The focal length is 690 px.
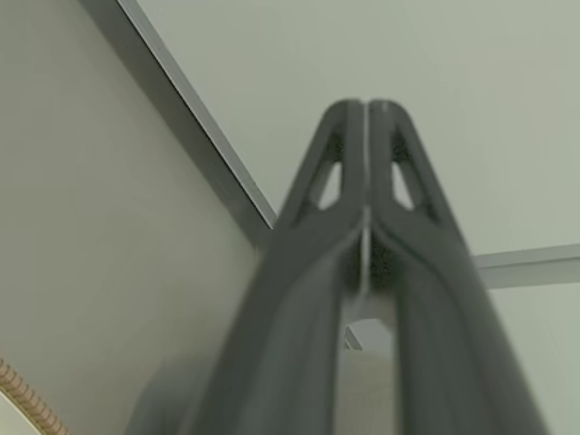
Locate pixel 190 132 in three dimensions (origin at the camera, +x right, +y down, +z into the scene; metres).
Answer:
(-0.128, -0.112, 0.897)

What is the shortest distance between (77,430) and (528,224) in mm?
534

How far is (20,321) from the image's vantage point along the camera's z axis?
0.639m

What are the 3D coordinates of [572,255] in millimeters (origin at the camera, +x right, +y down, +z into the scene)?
(356, 48, 854)

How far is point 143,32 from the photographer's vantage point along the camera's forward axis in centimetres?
72.1

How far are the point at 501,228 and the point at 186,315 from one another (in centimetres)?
39.3

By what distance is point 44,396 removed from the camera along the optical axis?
0.649 meters

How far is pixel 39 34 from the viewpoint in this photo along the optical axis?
68.4 centimetres

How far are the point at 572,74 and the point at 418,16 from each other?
16.7 cm

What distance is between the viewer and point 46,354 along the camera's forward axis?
661 mm

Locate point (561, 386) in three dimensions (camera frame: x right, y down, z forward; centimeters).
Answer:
(41.2, 25.5, 106.2)

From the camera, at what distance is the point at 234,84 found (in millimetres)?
750

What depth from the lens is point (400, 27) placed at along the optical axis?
64.7cm

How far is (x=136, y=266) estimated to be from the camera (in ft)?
2.562

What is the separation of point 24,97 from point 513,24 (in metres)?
0.474

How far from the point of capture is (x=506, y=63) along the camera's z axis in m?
0.653

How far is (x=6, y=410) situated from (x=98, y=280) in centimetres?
27.1
